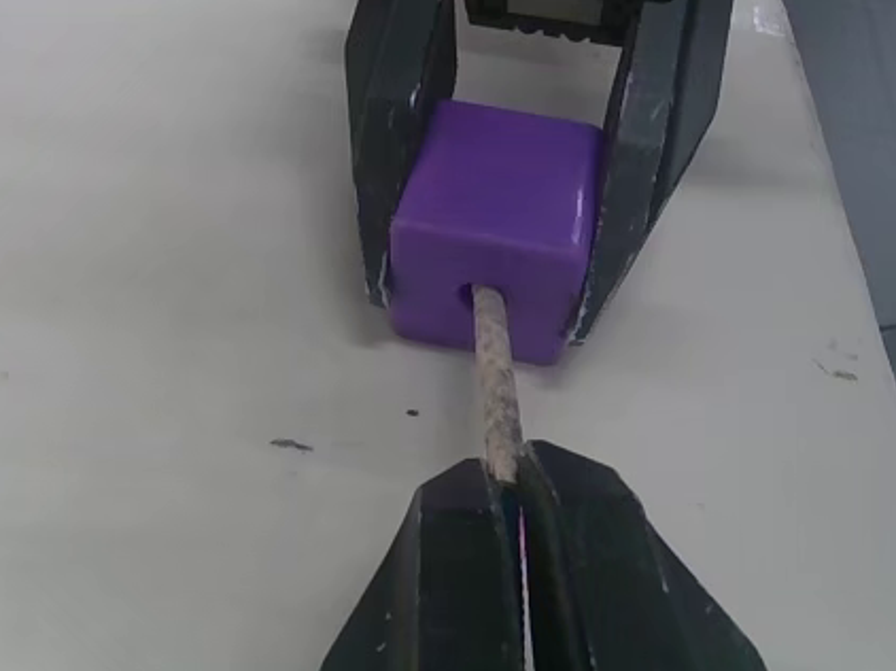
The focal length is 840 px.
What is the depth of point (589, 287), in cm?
12.7
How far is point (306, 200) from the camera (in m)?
0.16
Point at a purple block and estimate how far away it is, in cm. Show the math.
Location: (497, 207)
Edges: (470, 346), (515, 111)
Size in the image = √((515 - 470)² + (346 - 111)²) = 239 px
Physical size ≈ 3.9 cm
Depth = focal length × physical size / size in the image = 840 × 3.9 / 239 = 13.7 cm
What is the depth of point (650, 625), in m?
0.06
